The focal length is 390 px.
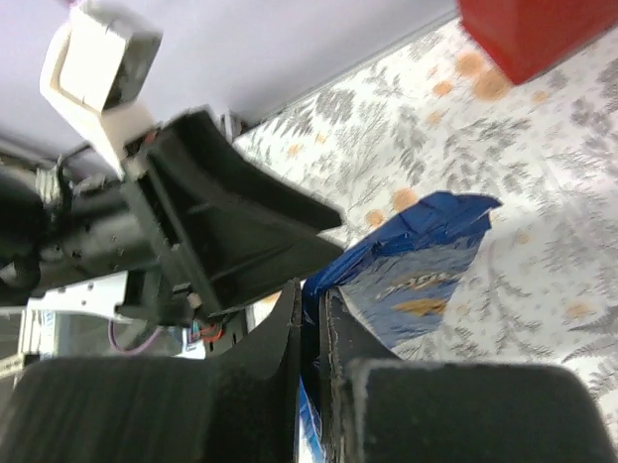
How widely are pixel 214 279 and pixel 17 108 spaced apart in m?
0.537

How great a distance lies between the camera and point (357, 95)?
0.516m

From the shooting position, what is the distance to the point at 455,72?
0.452m

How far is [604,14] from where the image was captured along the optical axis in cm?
35.5

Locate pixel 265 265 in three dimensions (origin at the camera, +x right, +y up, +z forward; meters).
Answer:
(-0.025, -0.019, 0.220)

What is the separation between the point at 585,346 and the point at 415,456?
1.252 ft

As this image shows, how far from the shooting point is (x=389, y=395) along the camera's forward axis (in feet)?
0.103

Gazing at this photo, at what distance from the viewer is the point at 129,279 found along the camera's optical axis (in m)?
0.409

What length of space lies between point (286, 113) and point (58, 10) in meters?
0.292

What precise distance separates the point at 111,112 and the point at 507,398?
0.211 metres

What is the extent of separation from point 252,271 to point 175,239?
0.045 meters

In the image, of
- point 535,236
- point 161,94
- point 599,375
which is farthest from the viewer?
point 161,94

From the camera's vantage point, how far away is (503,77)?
0.421m

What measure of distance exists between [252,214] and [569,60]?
388 mm

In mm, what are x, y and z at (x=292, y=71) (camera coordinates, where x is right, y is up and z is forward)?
(-25, 238, 580)

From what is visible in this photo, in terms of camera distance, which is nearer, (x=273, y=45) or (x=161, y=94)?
(x=273, y=45)

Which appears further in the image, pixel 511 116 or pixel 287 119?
pixel 287 119

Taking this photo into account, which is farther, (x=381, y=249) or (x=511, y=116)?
(x=511, y=116)

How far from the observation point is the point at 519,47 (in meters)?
0.356

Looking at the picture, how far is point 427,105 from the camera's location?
460 mm

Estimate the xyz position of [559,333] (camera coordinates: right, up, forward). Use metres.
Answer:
(0.222, -0.090, 0.335)

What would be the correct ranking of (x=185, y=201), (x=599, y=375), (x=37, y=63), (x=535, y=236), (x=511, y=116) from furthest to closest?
1. (x=37, y=63)
2. (x=511, y=116)
3. (x=535, y=236)
4. (x=599, y=375)
5. (x=185, y=201)

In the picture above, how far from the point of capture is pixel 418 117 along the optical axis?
0.462m
